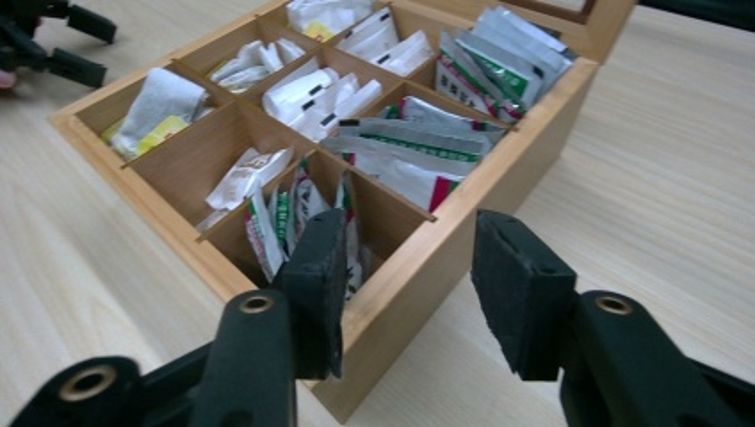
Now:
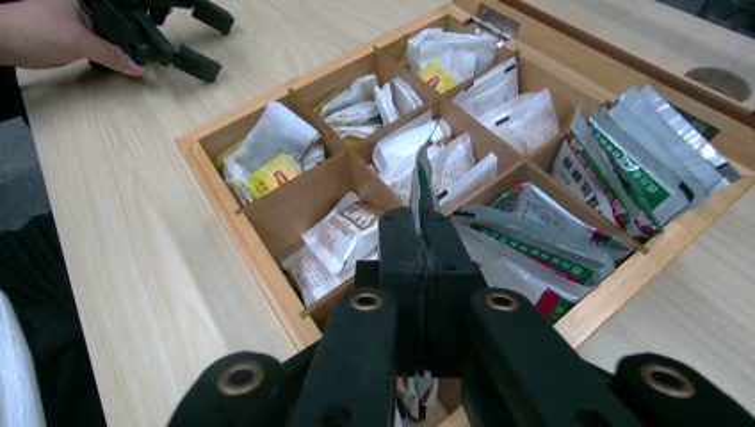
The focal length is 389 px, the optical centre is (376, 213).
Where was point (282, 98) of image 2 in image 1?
[164, 67]
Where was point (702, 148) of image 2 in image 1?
[547, 41]
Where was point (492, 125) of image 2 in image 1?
[374, 62]
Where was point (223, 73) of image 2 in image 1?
[110, 78]
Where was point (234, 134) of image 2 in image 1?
[117, 108]
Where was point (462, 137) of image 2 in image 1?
[347, 77]
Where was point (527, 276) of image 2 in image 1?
[419, 171]
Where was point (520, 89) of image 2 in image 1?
[400, 37]
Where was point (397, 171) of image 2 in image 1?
[291, 115]
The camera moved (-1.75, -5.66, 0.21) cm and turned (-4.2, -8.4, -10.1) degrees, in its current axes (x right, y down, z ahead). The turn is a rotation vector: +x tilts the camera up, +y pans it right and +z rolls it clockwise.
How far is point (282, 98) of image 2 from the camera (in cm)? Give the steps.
Same point in image 1: (164, 67)
Lens distortion: small
With the camera's turn undone = (164, 67) rotated by (4.2, 8.4, 10.1) degrees = (257, 14)
Shift in y = 14 - 98 = -84 px
Pixels from centre = 14 - 213 = -199 px
Depth = (focal length * move down - pixels from centre * move ahead) / shift = (389 * (-5.66) - (-199) * 0.21) / (-84) = (-2201.74 - (-41.79)) / (-84) = -2159.95 / (-84) = 25.7 cm
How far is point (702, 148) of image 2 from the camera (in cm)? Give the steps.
Same point in image 1: (547, 41)
Lens distortion: small
With the camera's turn undone = (547, 41) rotated by (4.2, 8.4, 10.1) degrees = (663, 31)
Shift in y = 31 - 148 = -117 px
Pixels from centre = 31 - 213 = -182 px
Depth = (focal length * move down - pixels from centre * move ahead) / shift = (389 * (-5.66) - (-182) * 0.21) / (-117) = (-2201.74 - (-38.22)) / (-117) = -2163.52 / (-117) = 18.5 cm
